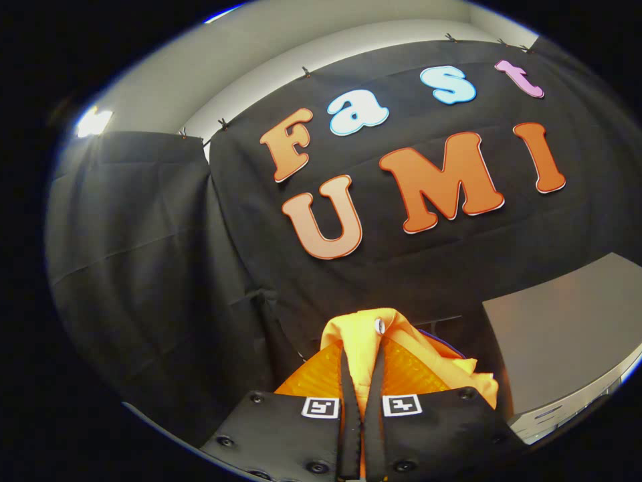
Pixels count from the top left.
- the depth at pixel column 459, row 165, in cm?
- around 56.0 cm
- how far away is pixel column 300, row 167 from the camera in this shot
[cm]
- around 84.8 cm
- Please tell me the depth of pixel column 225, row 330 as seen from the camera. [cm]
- around 79.6 cm
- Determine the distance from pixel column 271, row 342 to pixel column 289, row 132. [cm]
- around 112.2 cm
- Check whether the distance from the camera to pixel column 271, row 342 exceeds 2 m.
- no
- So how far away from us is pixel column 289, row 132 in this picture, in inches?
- around 33.8 in
